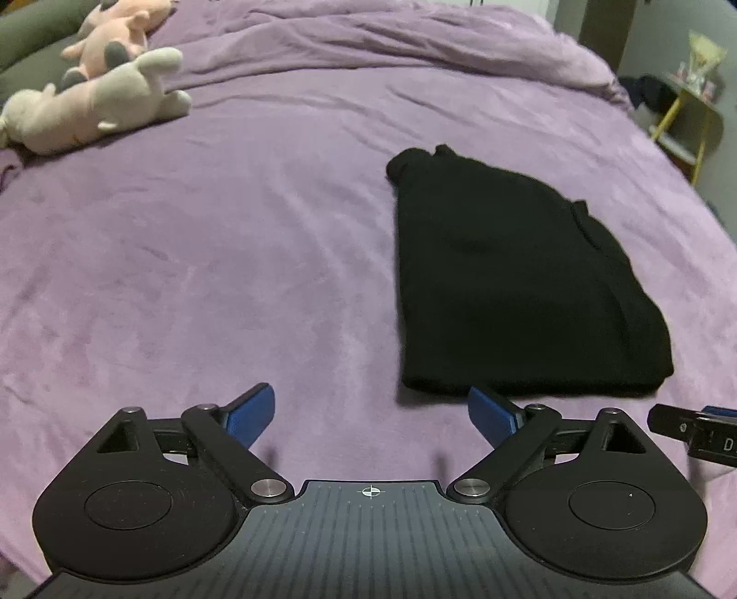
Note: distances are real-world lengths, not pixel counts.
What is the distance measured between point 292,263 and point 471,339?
0.156 meters

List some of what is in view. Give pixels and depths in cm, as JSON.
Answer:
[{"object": "purple blanket", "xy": [231, 258], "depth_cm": 28.1}]

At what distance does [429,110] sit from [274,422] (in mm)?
513

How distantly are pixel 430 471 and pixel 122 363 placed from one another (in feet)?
0.758

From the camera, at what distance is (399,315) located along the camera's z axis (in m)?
0.247

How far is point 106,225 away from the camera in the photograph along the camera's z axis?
310mm

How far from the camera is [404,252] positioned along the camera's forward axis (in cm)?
24.8

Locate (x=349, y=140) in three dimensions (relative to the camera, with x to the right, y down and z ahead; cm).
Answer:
(-2.7, -21.7, 42.1)

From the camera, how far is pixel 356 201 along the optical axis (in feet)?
1.102

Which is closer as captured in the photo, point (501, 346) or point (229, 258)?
point (501, 346)

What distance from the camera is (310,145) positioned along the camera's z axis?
1.347 feet

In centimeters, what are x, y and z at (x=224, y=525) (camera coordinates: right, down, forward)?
(-2.6, 3.9, 4.8)

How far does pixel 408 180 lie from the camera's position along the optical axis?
309mm

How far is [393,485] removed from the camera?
0.064 m

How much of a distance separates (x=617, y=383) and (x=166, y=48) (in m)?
0.761

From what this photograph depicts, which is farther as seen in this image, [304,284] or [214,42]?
[214,42]

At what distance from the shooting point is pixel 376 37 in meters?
0.640

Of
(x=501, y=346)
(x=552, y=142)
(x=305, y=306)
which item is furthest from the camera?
(x=552, y=142)
